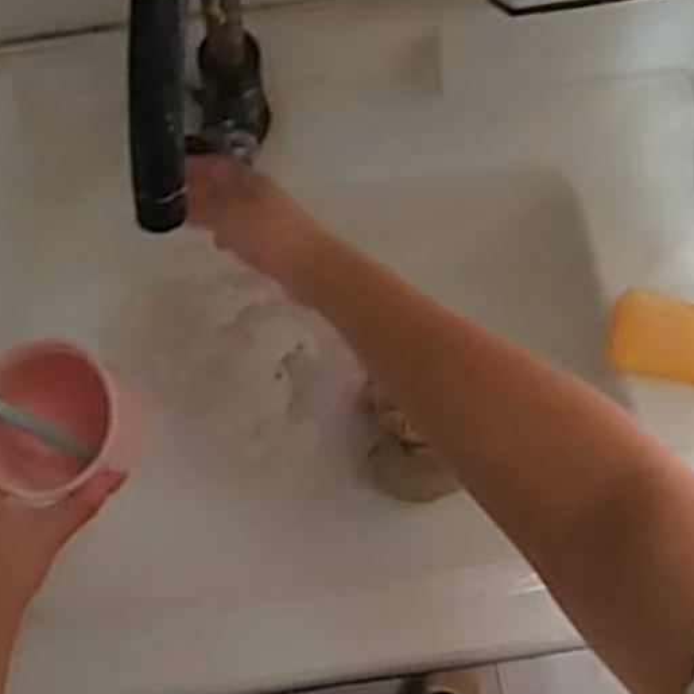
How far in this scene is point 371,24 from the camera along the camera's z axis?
73.6cm

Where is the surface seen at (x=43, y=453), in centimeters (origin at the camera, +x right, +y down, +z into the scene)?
(-16.8, 5.9, 50.9)

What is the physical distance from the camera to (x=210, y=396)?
2.399 feet

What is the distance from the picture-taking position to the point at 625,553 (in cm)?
37.3

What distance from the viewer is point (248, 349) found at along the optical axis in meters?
0.755

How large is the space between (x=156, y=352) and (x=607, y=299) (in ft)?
1.101

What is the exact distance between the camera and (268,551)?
668mm

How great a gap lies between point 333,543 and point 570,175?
31.9cm

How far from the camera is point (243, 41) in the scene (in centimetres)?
60.1

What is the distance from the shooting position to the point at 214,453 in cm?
70.8

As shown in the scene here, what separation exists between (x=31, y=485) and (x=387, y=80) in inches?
16.90

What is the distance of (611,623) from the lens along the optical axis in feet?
1.233

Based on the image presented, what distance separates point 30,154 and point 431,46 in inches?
12.26

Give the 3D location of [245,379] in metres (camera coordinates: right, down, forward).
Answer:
(-0.082, 0.026, 0.744)

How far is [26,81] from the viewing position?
0.689 meters

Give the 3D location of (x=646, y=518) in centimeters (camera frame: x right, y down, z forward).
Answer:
(11.1, 6.5, 36.9)
